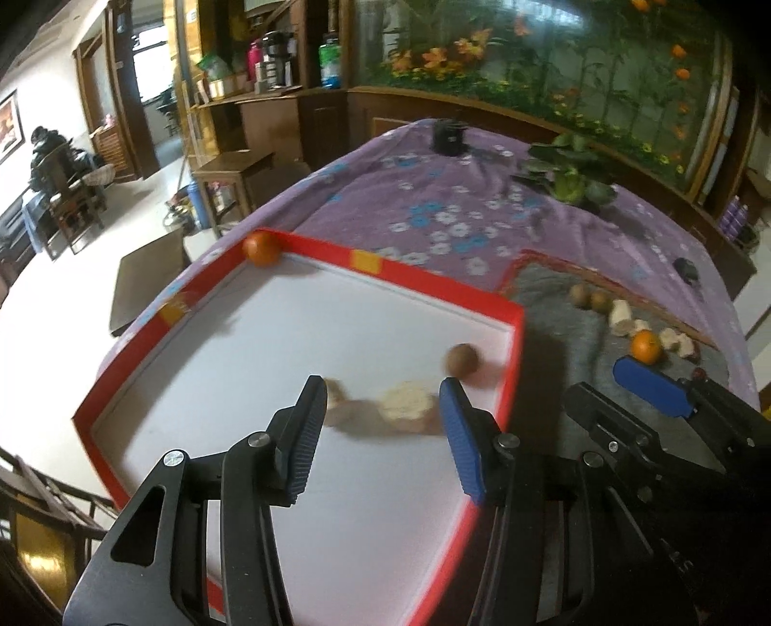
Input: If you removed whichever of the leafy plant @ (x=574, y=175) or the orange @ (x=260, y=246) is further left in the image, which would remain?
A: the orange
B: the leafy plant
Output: B: the leafy plant
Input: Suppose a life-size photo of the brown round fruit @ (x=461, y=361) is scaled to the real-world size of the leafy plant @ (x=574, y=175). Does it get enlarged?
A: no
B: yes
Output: B: yes
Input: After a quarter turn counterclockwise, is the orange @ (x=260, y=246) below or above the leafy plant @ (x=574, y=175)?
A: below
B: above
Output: A: below
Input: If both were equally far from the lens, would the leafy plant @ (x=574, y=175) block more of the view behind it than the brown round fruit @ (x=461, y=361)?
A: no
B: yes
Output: B: yes
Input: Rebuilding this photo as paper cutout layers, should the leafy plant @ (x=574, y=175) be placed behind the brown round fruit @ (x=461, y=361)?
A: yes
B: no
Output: A: yes
